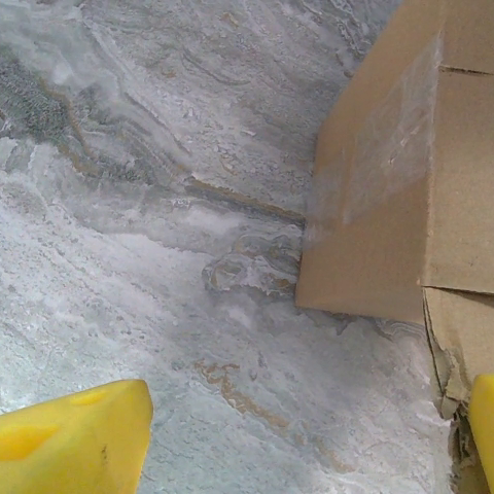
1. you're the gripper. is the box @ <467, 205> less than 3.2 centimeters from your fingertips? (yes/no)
No.
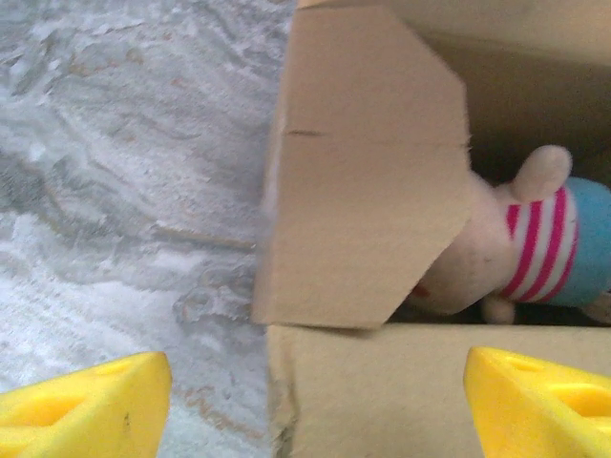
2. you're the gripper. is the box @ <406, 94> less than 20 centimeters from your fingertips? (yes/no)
Yes.
